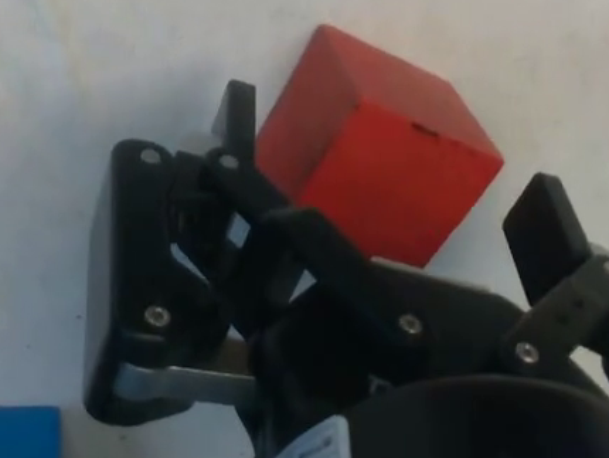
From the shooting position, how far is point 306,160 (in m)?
0.230

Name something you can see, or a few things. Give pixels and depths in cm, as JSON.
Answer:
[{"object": "block", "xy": [374, 162], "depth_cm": 22.3}]

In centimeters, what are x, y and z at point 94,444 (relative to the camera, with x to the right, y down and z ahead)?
(-8.6, 8.8, 34.3)

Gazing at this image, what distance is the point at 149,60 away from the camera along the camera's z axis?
0.253 meters

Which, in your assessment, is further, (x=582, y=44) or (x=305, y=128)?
(x=582, y=44)

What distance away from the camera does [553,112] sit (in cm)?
29.2

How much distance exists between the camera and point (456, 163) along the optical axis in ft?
0.749

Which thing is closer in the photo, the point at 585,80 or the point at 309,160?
the point at 309,160

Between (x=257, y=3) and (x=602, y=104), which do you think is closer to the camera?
(x=257, y=3)

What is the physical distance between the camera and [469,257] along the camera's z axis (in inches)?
12.73

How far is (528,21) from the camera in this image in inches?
10.66

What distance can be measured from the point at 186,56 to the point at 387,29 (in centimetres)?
6.0

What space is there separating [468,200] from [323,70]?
0.053 metres

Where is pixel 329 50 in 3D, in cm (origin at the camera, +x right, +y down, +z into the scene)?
(0.7, -4.9, 24.1)

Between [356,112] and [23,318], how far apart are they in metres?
0.153

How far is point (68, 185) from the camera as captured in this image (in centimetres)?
27.2

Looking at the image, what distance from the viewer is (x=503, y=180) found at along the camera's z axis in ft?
1.001

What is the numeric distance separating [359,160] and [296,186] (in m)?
0.019
